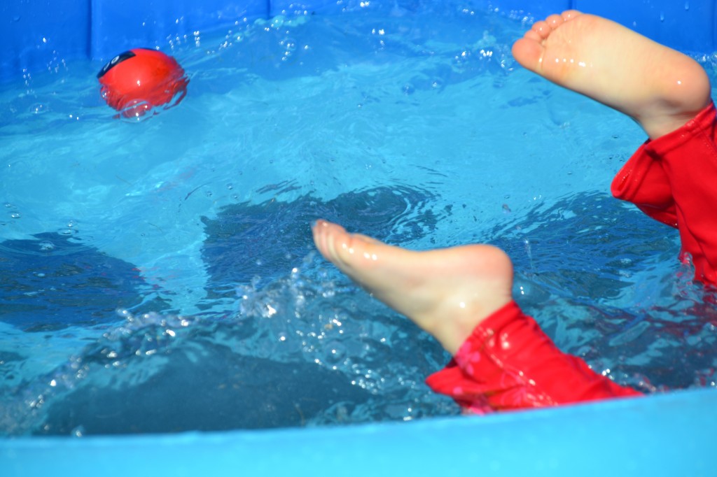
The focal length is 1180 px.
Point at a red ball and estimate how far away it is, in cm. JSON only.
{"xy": [142, 81], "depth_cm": 98.9}
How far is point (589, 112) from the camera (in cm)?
104.0
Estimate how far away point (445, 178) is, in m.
0.966
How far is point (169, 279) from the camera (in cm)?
84.9
